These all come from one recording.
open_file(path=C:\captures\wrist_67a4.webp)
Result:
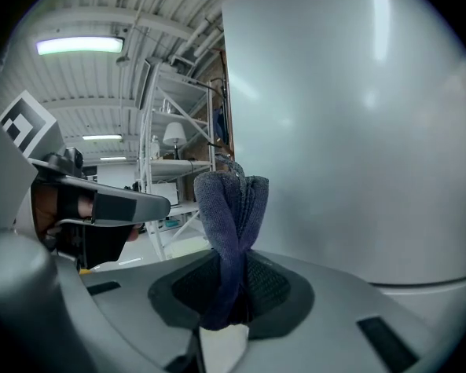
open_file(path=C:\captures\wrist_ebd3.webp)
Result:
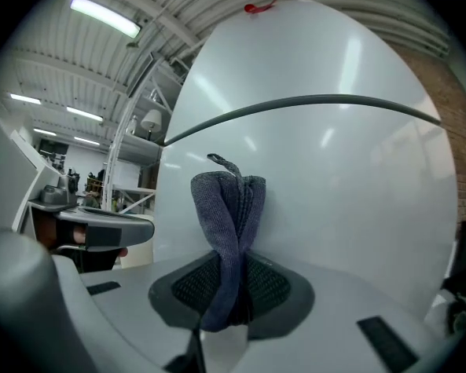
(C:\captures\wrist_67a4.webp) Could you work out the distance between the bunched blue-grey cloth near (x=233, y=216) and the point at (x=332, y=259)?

It comes to 12.2 centimetres.

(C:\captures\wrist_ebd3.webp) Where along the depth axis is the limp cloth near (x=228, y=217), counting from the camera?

Around 9.8 centimetres.

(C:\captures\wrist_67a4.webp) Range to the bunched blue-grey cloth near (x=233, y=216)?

Its depth is about 10.0 centimetres.

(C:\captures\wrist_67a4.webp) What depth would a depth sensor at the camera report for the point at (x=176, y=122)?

Close to 98.1 centimetres.

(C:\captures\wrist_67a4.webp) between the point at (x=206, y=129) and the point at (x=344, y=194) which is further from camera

The point at (x=206, y=129) is further.

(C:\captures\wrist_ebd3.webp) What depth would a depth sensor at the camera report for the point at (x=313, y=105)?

10.1 centimetres, roughly.

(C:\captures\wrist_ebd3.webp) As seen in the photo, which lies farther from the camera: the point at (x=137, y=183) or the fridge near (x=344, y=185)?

It would be the point at (x=137, y=183).

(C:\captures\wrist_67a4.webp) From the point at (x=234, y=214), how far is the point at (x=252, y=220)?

Close to 1.7 centimetres.

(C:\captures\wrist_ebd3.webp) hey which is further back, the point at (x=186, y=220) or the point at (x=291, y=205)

It would be the point at (x=186, y=220).

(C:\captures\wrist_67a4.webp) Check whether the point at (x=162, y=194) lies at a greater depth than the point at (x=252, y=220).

Yes.

